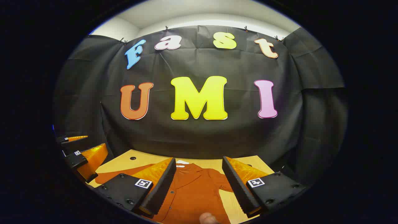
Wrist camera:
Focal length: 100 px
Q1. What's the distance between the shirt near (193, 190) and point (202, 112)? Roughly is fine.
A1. Roughly 511 mm.

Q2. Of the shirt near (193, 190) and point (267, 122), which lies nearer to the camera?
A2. I'd say the shirt near (193, 190).

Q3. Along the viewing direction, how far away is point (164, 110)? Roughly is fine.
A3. That's 648 mm.

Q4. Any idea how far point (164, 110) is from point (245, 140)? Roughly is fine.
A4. It comes to 623 mm.

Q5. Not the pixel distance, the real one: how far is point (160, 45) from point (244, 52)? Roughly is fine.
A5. Just about 716 mm.

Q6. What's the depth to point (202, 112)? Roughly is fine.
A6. About 633 mm from the camera.

